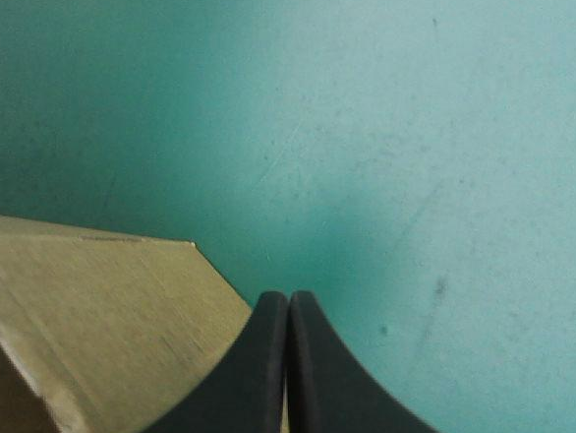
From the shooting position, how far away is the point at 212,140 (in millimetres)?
270

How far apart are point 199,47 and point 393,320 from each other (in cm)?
18.4

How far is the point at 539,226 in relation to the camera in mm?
254

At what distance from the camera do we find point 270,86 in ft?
0.87

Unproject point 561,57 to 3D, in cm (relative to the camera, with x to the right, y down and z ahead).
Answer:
(14.0, -8.1, 25.0)

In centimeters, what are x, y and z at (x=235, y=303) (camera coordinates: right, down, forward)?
(-2.7, 4.5, 25.5)

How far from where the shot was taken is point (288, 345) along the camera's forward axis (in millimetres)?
101

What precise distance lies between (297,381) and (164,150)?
207 millimetres

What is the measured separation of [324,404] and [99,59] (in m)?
0.26

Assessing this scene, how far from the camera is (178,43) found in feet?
0.89

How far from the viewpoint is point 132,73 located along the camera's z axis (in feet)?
0.90

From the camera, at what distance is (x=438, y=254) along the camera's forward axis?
10.21 inches

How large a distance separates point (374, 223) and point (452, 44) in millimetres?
102

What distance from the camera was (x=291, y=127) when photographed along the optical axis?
0.27 meters

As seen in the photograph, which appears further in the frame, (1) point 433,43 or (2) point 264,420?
(1) point 433,43

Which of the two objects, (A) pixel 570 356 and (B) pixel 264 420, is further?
(A) pixel 570 356

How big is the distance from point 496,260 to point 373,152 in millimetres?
85

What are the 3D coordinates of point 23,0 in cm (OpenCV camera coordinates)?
(-15.4, -12.6, 27.9)

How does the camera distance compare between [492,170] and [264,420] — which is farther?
[492,170]

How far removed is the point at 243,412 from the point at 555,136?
0.24 m

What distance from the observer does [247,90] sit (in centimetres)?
26.7
